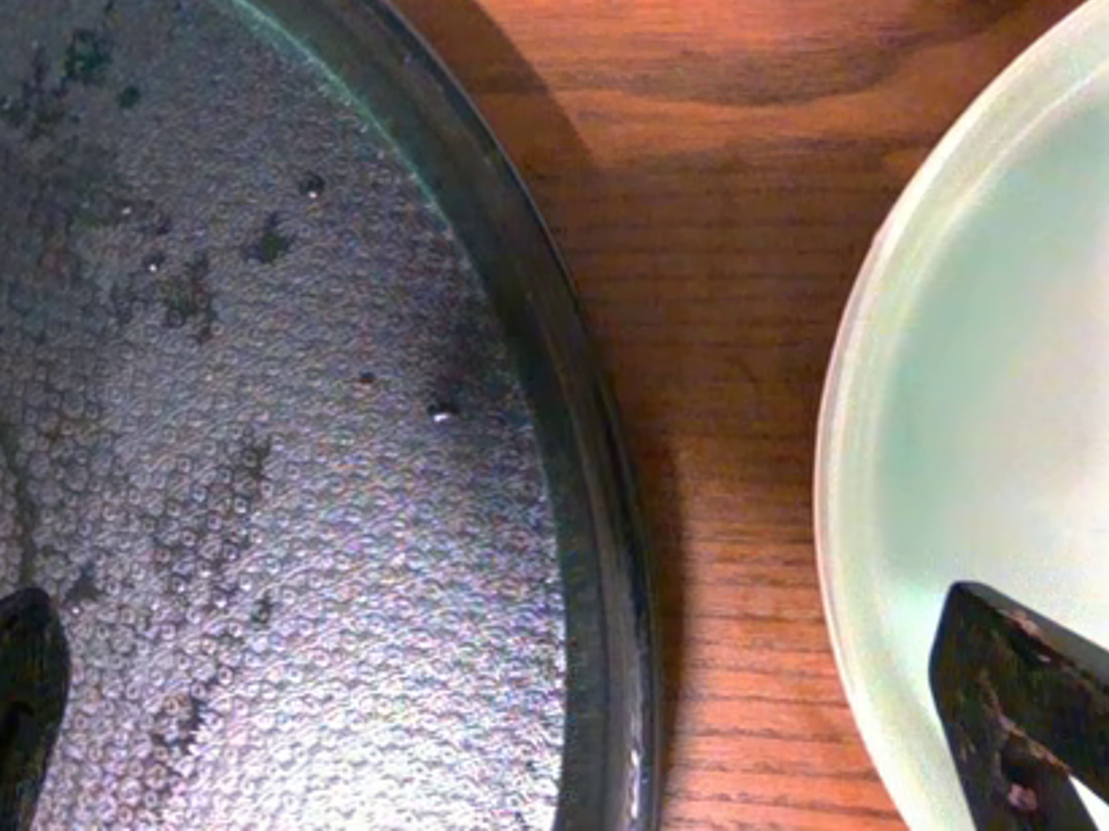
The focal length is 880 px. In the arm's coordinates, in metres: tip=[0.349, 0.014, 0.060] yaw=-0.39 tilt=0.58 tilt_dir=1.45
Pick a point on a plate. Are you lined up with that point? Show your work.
Plate: pixel (1088, 424)
Spot straight below the gripper: (546, 578)
Error right in the image ≈ 0.092 m
Error up in the image ≈ 0.027 m
Image right, in the arm's axes = (cos(yaw), sin(yaw)) = (cos(-0.39), sin(-0.39)) = (0.925, -0.380)
Image up, in the arm's axes = (-sin(yaw), cos(yaw)) = (0.380, 0.925)
Move = error right · image right + error up · image up = 0.092 · (0.925, -0.380) + 0.027 · (0.380, 0.925) = (0.095, -0.010) m
Goal = tip + move = (0.349, 0.014) + (0.095, -0.010) = (0.444, 0.004) m
Length of the move = √(0.095² + (-0.010)²) = 0.096 m
Lined up (within 0.02 m)? 0.096 ≥ 0.02, so no
